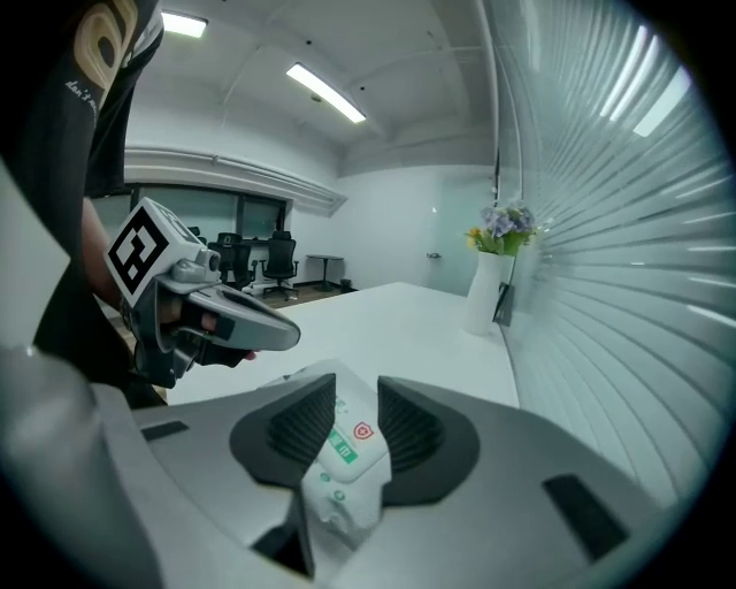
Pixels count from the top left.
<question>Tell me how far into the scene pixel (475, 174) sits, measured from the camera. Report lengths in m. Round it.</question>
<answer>Roughly 2.14 m.</answer>
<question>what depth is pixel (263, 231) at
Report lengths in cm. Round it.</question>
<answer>Roughly 305 cm.</answer>
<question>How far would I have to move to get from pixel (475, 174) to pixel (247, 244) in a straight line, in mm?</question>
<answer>Somewhere around 3499 mm.</answer>
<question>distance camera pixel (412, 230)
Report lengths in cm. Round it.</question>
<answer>292 cm, roughly.</answer>
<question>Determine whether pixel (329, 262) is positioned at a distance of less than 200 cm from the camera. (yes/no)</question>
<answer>No.</answer>
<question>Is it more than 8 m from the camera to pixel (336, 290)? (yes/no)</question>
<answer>No.</answer>
